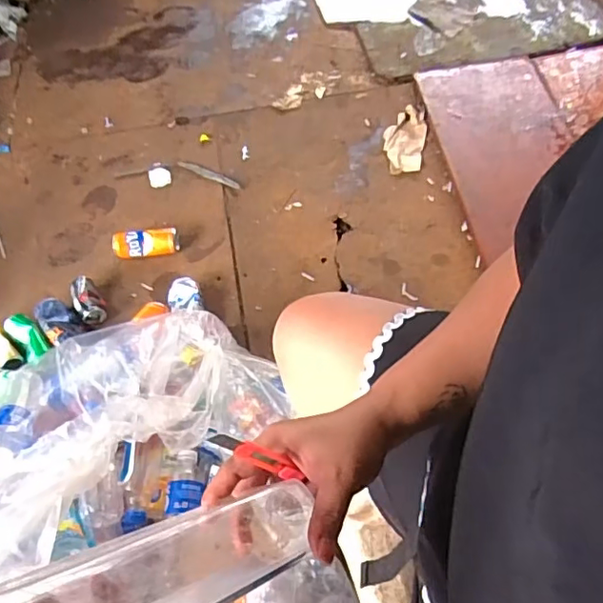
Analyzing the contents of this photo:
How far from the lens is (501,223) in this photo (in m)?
1.306

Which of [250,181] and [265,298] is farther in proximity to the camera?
[250,181]

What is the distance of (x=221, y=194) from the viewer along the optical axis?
54.72 inches

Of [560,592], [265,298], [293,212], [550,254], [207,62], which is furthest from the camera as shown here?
[207,62]

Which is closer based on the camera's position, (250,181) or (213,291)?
(213,291)

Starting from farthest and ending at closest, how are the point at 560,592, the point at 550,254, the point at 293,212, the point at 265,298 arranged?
the point at 293,212
the point at 265,298
the point at 550,254
the point at 560,592

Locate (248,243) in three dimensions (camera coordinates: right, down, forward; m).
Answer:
(-0.126, -0.131, 1.304)

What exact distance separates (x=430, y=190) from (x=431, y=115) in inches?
8.49

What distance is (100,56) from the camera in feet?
5.628

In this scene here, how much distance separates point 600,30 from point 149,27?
49.86 inches

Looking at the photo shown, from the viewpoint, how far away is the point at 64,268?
1.269 metres

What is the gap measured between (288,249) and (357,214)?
182 millimetres

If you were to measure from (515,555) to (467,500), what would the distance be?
0.139ft

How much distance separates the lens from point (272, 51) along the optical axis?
172.9cm

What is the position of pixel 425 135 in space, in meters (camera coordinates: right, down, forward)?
(0.293, -0.396, 1.460)

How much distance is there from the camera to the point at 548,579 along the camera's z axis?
0.256 m

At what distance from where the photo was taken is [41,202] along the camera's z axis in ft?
4.528

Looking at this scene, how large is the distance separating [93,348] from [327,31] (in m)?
1.230

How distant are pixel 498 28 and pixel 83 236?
48.05 inches

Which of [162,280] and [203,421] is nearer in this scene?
[203,421]

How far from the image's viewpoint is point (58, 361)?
95.8 centimetres

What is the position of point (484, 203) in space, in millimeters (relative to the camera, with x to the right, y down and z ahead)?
(403, -213, 1344)

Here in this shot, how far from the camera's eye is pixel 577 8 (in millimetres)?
1676
